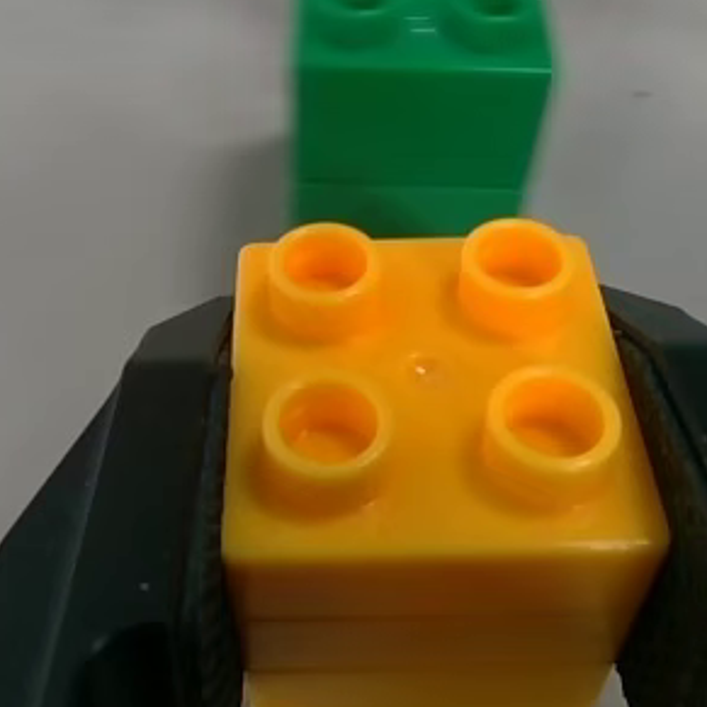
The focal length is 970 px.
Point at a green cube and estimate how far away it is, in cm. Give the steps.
Position in the image: (423, 35)
Endpoints: (297, 44), (550, 49)
Size in pixels = sqrt((550 - 297)^2 + (49 - 44)^2) = 253 px
Physical size: about 2.9 cm
Depth = focal length * physical size / size in pixels = 970 * 2.9 / 253 = 11.1 cm
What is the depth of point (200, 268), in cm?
13.2
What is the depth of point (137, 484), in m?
0.07
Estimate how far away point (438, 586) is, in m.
0.07
